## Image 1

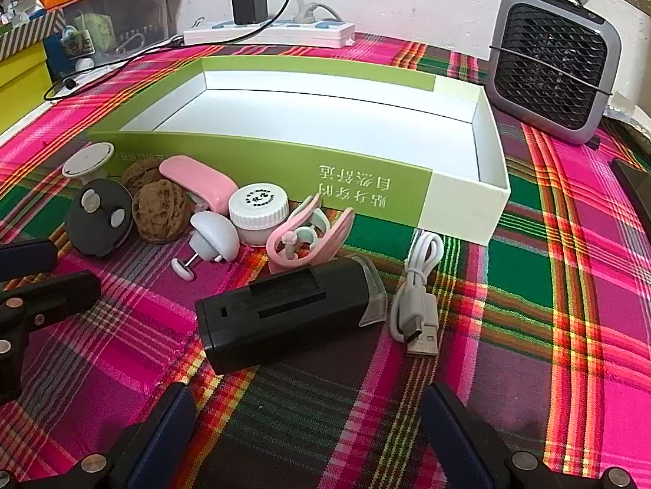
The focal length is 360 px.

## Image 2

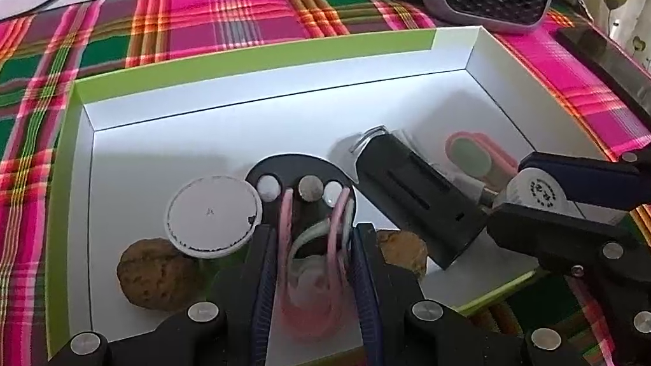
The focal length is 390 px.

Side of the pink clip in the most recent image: right.
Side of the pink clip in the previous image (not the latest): left.
